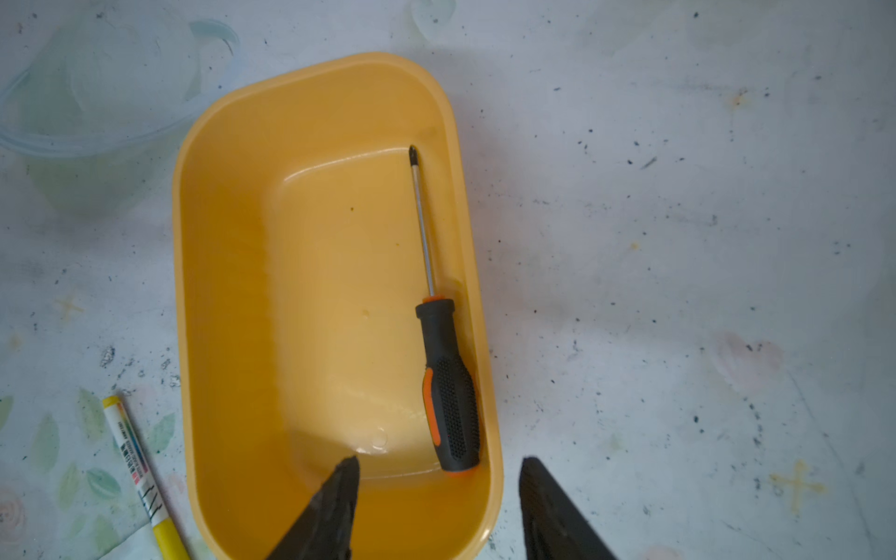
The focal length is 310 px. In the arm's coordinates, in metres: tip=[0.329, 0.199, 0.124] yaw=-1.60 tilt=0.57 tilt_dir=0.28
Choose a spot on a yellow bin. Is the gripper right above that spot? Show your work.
Yellow bin: pixel (300, 273)
Spot straight below the gripper: (467, 395)
Gap right in the picture ≈ -0.125 m
Gap up in the picture ≈ 0.073 m
Picture right, in the arm's axes = (cos(yaw), sin(yaw)) = (cos(-1.60), sin(-1.60)) = (-0.029, -1.000)
Picture up, in the arm's axes = (-sin(yaw), cos(yaw)) = (1.000, -0.029)
Move = gap right · picture right + gap up · picture up = -0.125 · (-0.029, -1.000) + 0.073 · (1.000, -0.029) = (0.077, 0.123) m
New position = tip + move = (0.329, 0.199) + (0.077, 0.123) = (0.406, 0.322) m
Distance to move = √(0.077² + 0.123²) = 0.145 m
Lined up (within 0.02 m)? 0.145 ≥ 0.02, so no
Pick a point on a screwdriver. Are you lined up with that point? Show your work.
Screwdriver: pixel (449, 391)
Spot straight below the gripper: (467, 395)
Gap right in the picture ≈ -0.009 m
Gap up in the picture ≈ 0.003 m
Picture right, in the arm's axes = (cos(yaw), sin(yaw)) = (cos(-1.60), sin(-1.60)) = (-0.029, -1.000)
Picture up, in the arm's axes = (-sin(yaw), cos(yaw)) = (1.000, -0.029)
Move = gap right · picture right + gap up · picture up = -0.009 · (-0.029, -1.000) + 0.003 · (1.000, -0.029) = (0.003, 0.009) m
New position = tip + move = (0.329, 0.199) + (0.003, 0.009) = (0.332, 0.208) m
Distance to move = √(0.003² + 0.009²) = 0.009 m
Lined up (within 0.02 m)? 0.009 < 0.02, so yes
